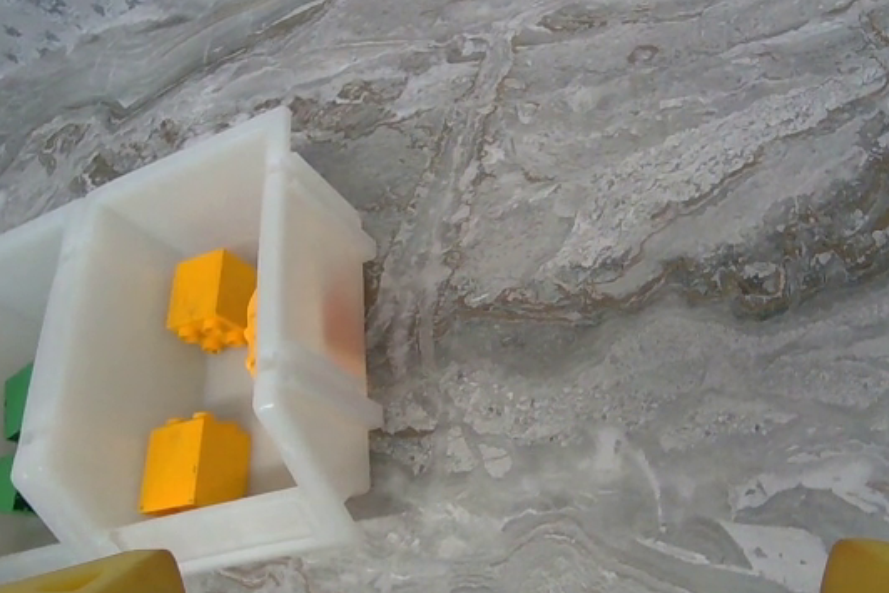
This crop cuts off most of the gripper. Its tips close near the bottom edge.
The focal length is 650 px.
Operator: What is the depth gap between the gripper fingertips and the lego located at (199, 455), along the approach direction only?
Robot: 0.166 meters
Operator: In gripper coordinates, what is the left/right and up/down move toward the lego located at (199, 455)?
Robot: left: 0.131 meters / down: 0.099 meters
